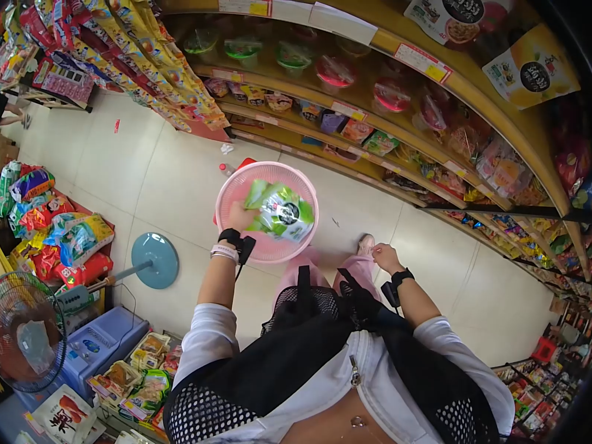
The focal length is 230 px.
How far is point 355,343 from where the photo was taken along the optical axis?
21.6 centimetres

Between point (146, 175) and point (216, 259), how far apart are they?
1.136 metres

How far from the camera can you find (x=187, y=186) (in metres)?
1.214

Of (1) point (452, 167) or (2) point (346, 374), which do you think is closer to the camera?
(2) point (346, 374)

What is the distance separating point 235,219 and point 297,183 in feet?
1.058

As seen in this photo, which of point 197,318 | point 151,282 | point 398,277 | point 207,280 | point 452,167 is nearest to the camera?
point 197,318

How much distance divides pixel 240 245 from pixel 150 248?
1.109m

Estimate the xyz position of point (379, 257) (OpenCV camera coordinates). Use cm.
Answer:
(22.1, 9.3, 56.9)

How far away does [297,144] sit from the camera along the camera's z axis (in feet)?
3.542

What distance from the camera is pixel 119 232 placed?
3.884 ft

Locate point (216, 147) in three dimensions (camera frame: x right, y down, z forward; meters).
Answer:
(-0.444, -0.422, 1.177)

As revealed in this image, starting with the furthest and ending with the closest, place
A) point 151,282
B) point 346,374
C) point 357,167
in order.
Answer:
point 151,282 > point 357,167 > point 346,374

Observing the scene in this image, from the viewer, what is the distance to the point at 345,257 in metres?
1.238

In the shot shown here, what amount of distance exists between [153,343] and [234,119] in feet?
3.873

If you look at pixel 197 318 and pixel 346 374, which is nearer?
pixel 346 374

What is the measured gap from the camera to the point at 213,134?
3.780 feet

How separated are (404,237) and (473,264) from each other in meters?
0.744

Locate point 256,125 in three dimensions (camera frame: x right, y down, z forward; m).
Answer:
(-0.190, -0.478, 1.040)

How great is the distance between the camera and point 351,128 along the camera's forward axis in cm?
67.6

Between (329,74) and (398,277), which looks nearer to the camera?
(329,74)

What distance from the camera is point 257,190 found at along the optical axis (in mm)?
564

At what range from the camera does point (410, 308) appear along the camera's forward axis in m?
0.397

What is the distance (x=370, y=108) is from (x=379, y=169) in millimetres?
603
